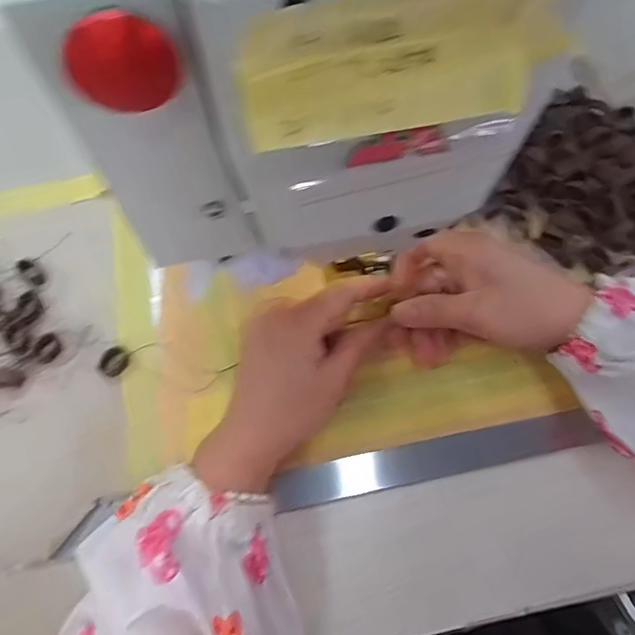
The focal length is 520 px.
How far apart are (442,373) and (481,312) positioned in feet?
0.177

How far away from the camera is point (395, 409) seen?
0.325 meters

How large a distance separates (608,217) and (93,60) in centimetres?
34.0

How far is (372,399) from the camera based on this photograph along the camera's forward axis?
325 millimetres

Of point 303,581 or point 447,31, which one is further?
point 303,581

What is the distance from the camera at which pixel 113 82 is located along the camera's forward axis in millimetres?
134

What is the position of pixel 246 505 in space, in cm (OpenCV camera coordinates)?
(-3.6, 9.5, 26.2)

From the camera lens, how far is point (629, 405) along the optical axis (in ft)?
0.887

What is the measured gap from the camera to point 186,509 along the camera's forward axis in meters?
0.248

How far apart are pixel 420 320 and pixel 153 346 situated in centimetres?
17.4

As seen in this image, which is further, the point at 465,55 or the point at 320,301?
the point at 320,301

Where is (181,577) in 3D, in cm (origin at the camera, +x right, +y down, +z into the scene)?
(-5.9, 11.3, 22.5)

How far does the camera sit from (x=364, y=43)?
136 millimetres

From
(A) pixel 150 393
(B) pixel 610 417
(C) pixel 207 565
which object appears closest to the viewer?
(C) pixel 207 565

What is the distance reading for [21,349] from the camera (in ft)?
1.120

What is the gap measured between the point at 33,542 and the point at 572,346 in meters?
0.322

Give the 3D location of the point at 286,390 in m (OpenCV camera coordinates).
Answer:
(-0.017, 0.040, 0.280)

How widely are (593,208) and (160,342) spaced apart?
1.015ft

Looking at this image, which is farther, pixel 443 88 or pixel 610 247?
pixel 610 247

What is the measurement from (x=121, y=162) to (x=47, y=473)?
22.2 centimetres

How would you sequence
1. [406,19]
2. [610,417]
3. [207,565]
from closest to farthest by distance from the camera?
[406,19] → [207,565] → [610,417]

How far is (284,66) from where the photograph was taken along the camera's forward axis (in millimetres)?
135

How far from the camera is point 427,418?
0.324 m
